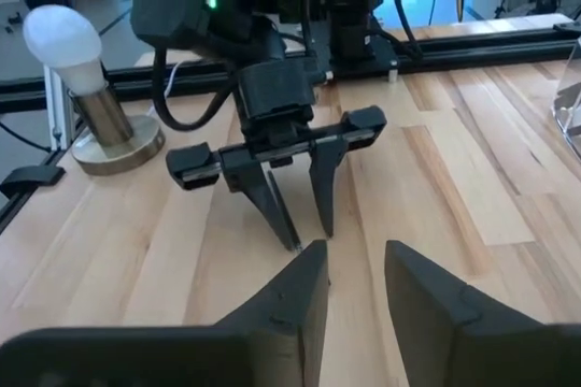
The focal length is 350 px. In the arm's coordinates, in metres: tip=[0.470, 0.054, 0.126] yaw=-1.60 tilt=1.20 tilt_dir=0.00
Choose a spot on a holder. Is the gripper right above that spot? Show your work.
Holder: pixel (119, 141)
Where the gripper would land: below the image
Offset right in the image ≈ -0.245 m
Offset up in the image ≈ 0.253 m
Image right, in the arm's axes = (cos(yaw), sin(yaw)) = (cos(-1.60), sin(-1.60)) = (-0.029, -1.000)
Image up, in the arm's axes = (-sin(yaw), cos(yaw)) = (1.000, -0.029)
Move = offset right × image right + offset up × image up = -0.245 × (-0.029, -1.000) + 0.253 × (1.000, -0.029) = (0.260, 0.238) m
New position = tip + move = (0.470, 0.054) + (0.260, 0.238) = (0.730, 0.292) m
Distance to move = √(0.260² + 0.238²) = 0.352 m
Lined up (within 0.02 m)? 0.352 ≥ 0.02, so no
